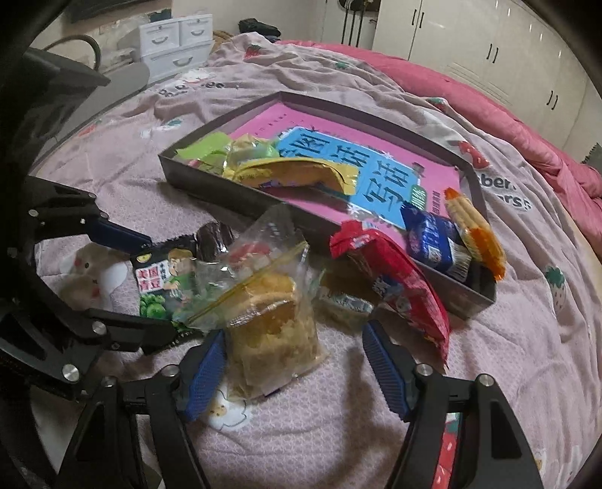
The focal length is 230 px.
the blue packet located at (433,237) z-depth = 142 mm
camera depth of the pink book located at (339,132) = 269 mm
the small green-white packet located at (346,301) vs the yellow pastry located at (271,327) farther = the small green-white packet
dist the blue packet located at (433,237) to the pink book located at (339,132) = 205 mm
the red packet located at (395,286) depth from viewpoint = 112 mm
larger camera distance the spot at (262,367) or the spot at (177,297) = the spot at (177,297)
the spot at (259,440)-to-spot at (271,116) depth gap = 179 mm
